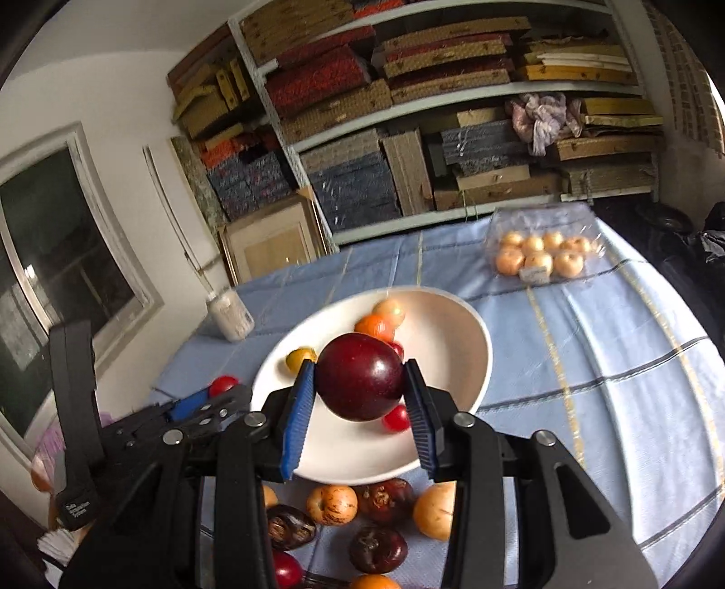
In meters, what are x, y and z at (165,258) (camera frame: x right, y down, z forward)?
(-1.029, -0.212, 1.215)

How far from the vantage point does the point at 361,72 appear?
2.777 feet

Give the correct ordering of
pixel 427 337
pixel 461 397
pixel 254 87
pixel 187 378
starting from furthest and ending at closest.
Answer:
pixel 254 87 → pixel 187 378 → pixel 427 337 → pixel 461 397

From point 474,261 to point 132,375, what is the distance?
1.398 metres

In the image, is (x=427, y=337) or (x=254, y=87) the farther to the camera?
(x=254, y=87)

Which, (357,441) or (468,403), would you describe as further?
(357,441)

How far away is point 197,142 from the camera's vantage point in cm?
133.8

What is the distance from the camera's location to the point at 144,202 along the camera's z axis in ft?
3.538

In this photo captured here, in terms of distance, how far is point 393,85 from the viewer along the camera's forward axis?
94.1 cm

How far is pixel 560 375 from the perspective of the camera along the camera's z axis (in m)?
0.205

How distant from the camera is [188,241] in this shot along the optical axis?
4.403ft

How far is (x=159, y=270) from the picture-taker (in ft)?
3.874

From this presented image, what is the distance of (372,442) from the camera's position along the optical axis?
225mm

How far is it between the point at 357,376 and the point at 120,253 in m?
1.539

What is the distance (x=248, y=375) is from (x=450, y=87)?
122.4 cm

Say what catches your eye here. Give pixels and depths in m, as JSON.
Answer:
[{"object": "dark red plum", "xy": [361, 383], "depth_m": 0.107}, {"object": "plate", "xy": [470, 362], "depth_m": 0.242}]

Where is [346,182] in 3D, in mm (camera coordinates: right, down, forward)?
(-56, -555, 1262)

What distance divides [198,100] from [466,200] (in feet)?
5.170
